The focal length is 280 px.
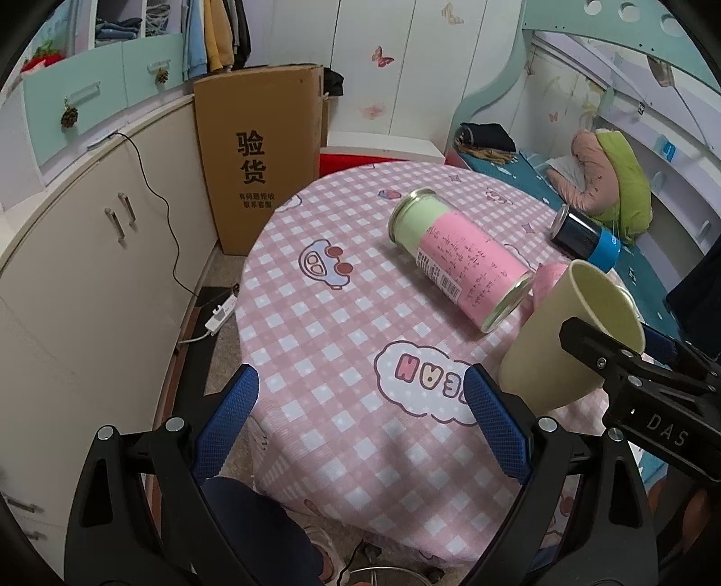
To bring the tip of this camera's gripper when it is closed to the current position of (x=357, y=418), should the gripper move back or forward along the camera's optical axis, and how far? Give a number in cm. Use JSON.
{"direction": "forward", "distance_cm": 4.1}

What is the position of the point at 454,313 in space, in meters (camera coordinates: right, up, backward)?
(0.085, -0.021, -0.241)

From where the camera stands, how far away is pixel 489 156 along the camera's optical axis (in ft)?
4.300

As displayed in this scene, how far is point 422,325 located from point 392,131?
1.617 meters

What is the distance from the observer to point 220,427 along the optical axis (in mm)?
75

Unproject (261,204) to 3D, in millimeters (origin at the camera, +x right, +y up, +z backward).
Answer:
(-409, 351, -1047)

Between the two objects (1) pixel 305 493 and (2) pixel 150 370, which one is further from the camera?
(2) pixel 150 370

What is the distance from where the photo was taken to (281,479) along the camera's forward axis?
18.6 centimetres

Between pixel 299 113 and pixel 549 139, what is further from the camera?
pixel 549 139

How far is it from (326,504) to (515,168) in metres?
1.765

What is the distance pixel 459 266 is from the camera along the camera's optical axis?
208mm

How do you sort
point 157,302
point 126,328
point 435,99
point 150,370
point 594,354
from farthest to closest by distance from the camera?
point 435,99
point 157,302
point 150,370
point 126,328
point 594,354

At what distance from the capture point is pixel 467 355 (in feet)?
0.696

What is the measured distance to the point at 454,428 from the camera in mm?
171

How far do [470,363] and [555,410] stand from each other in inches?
3.76

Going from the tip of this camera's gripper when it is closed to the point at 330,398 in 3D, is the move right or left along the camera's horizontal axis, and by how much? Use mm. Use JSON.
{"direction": "left", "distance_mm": 20}

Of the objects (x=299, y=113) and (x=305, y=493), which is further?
(x=299, y=113)

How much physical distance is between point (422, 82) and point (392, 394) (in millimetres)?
1689

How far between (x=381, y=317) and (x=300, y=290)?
0.074 m

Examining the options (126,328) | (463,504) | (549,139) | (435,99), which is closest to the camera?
(463,504)

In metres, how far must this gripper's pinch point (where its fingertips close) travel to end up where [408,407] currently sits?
0.077

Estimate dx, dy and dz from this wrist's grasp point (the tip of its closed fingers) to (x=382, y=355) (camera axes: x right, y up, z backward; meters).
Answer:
(0.017, -0.015, -0.075)

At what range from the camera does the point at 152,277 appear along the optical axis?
67.7 cm

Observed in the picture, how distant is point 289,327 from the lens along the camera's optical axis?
21.3cm

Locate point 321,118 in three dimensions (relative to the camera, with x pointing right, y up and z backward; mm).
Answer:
(-183, 804, -1111)

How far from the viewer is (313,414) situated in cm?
17.0

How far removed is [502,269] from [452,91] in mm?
1655
